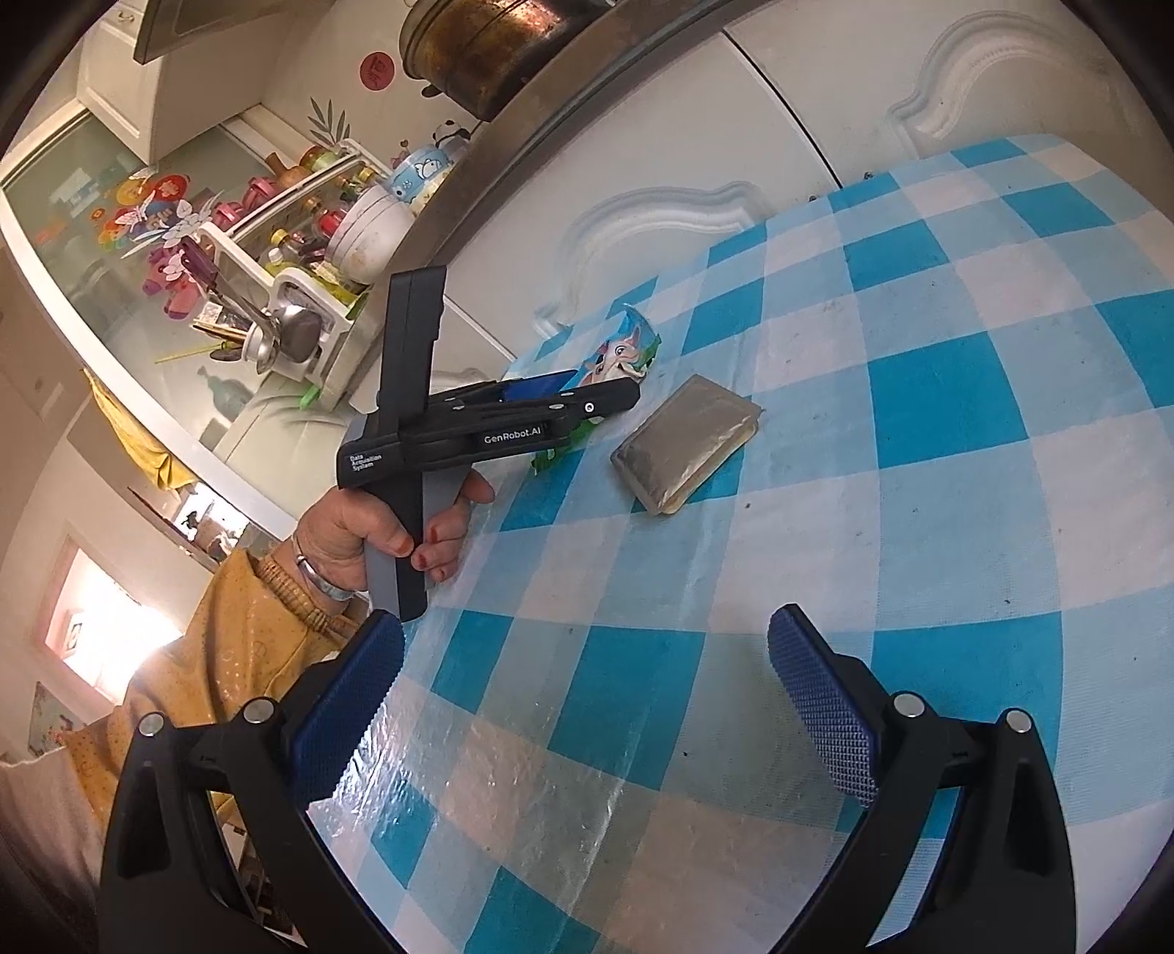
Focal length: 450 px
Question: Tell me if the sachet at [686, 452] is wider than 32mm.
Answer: Yes.

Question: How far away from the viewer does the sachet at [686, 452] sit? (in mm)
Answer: 190mm.

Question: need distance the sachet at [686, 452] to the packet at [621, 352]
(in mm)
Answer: 125mm.

